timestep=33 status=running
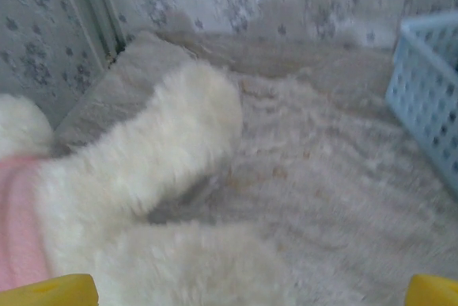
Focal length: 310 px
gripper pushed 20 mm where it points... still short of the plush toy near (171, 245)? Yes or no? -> Yes
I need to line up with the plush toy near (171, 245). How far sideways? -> Left: 37 mm
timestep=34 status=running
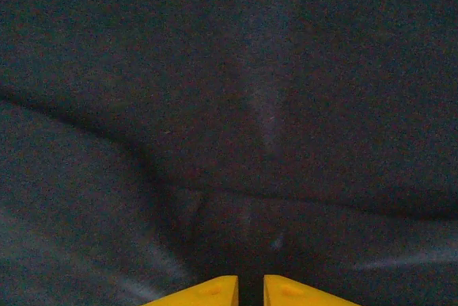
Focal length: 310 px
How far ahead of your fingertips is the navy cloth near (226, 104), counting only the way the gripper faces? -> Roughly 18 mm
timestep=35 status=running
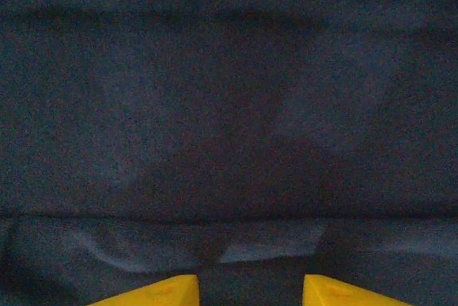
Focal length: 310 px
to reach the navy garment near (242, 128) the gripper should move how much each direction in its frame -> Left: 2 mm, up: 46 mm, forward: 17 mm
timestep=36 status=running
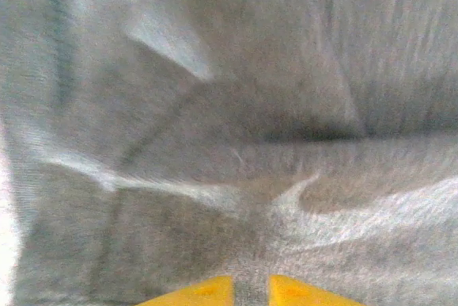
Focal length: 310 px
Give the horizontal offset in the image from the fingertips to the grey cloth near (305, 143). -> Right: 16 mm
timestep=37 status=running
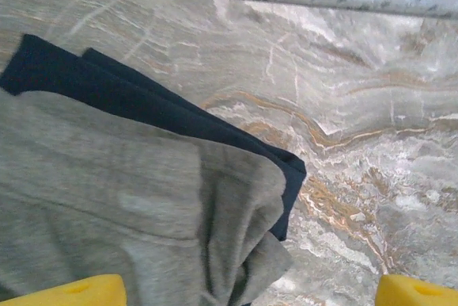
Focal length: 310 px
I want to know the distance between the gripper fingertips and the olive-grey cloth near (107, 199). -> Roughly 105 mm
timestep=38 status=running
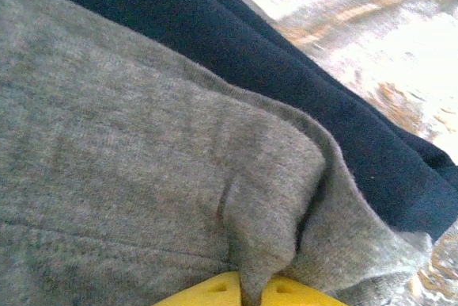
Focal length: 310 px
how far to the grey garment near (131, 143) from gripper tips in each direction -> Left: 36 mm, up: 40 mm, forward: 19 mm
